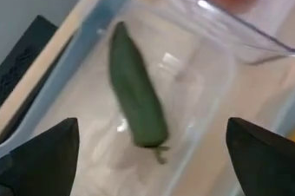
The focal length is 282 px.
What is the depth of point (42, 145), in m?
0.08
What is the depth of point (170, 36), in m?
0.31
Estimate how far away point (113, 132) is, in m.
0.30
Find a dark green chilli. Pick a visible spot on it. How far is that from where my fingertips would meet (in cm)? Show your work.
Where the fingertips would meet: pixel (152, 133), depth ≈ 11.0 cm
Dark green chilli: pixel (137, 98), depth ≈ 26.4 cm
Forward = object depth - fingertip depth = 26.4 - 11.0 = 15.4 cm
Right of the fingertips ≈ 0.0 cm
Down from the fingertips ≈ -0.5 cm
Distance = √(forward² + right² + down²) = √(15.4² + 0.0² + (-0.5)²) = 15.4 cm
